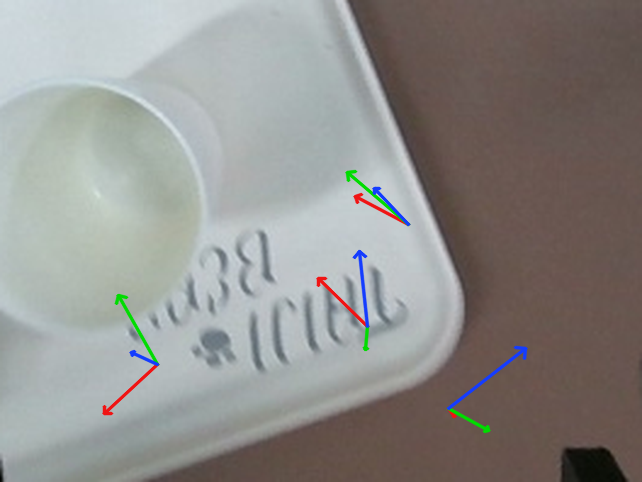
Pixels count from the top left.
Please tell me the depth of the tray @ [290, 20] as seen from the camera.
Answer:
33.4 cm
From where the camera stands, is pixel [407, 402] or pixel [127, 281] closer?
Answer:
pixel [127, 281]
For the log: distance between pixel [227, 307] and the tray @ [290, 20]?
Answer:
11.2 cm
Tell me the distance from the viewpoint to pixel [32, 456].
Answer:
39.1 cm
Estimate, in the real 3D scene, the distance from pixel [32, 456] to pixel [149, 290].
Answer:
12.2 cm
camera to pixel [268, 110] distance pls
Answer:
34.4 cm
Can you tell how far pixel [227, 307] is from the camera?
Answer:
36.6 cm
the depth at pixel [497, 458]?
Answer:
37.6 cm
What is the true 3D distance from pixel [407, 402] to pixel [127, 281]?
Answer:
12.1 cm
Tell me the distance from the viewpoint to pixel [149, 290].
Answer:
31.0 cm
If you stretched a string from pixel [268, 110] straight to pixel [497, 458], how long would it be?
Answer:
16.1 cm
